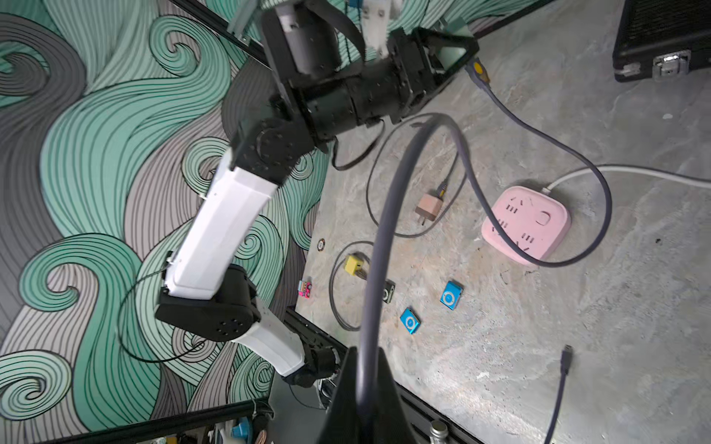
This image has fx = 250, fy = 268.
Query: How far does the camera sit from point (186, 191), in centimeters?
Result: about 67.0 centimeters
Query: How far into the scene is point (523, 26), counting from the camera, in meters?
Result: about 0.487 meters
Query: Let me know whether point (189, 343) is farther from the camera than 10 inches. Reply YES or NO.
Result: YES
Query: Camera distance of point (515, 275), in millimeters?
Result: about 394 millimeters
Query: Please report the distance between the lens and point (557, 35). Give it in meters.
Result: about 0.437 meters
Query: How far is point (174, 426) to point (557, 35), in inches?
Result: about 45.2 inches
